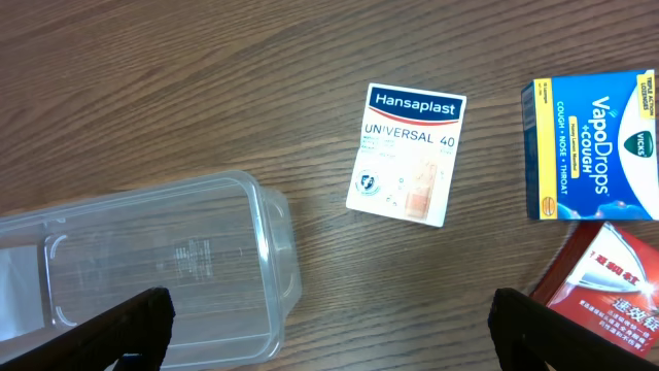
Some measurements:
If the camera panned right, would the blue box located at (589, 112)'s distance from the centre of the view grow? no
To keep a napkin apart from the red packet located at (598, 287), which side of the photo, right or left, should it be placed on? left
